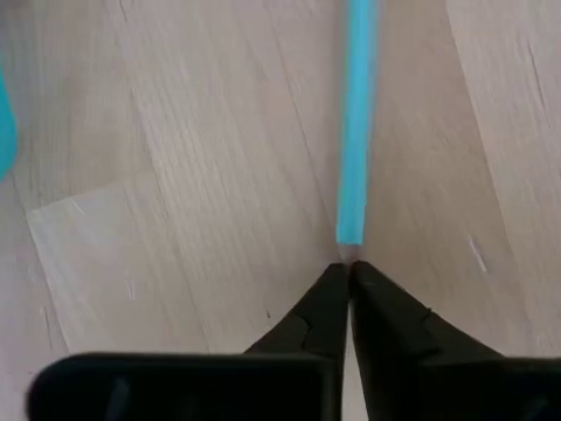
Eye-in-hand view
The surface at (229, 324) lies at roughly 5 inches from the camera.
The distance from the camera to the surface at (150, 312) comes out to 5 inches.
Seen from the camera, the surface at (241, 22) lies at a depth of 4 inches.
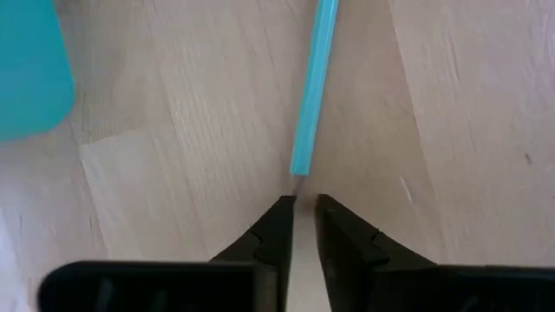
The surface at (334, 205) lies at roughly 4 inches from the camera.
The distance from the camera to the surface at (205, 172) comes out to 5 inches.
Seen from the camera, the surface at (486, 106) lies at a depth of 4 inches.
